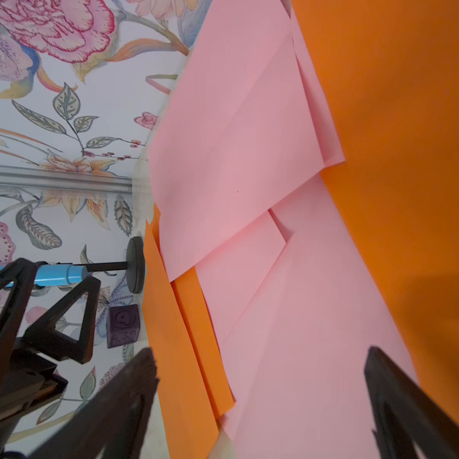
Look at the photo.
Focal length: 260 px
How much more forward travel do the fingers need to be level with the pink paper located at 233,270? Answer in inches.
I'd say 4.4 inches.
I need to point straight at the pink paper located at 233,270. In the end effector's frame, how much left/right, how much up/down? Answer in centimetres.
Move 2.3 centimetres to the left and 4.1 centimetres down.
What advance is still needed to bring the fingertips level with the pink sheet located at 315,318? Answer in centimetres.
About 4.2 centimetres, forward only.
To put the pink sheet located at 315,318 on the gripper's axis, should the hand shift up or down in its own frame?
In the tool frame, pointing straight at the pink sheet located at 315,318 requires the gripper to move down.
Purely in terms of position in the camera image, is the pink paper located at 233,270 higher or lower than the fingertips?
The pink paper located at 233,270 is higher in the camera image.
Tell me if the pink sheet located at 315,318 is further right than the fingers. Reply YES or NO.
YES
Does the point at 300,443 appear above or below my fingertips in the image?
In the image, the point at 300,443 is below the fingertips.
